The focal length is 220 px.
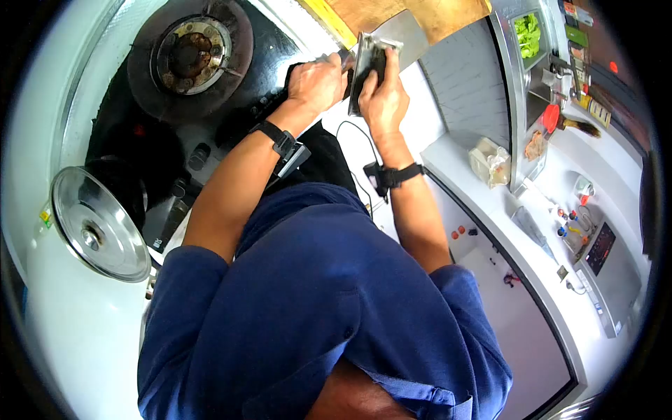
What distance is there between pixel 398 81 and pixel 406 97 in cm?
3.4

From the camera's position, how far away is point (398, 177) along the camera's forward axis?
361 mm

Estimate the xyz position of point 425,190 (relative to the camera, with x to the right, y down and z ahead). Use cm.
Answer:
(17.0, -2.7, 35.6)

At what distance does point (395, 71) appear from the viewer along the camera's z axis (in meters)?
0.301

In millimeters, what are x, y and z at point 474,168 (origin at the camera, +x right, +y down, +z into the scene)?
(922, -236, 1131)

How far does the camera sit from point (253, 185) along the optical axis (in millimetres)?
287

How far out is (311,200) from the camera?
1.456 ft

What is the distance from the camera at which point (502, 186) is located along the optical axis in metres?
1.036

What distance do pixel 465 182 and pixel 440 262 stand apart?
126.9 centimetres

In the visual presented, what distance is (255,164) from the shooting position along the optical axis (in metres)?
0.280

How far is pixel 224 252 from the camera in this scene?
0.771 feet

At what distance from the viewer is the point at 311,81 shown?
1.032 ft

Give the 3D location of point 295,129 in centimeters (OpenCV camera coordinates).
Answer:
(-5.4, -11.9, 31.6)

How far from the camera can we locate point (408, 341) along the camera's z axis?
0.529 feet

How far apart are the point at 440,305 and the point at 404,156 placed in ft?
0.843
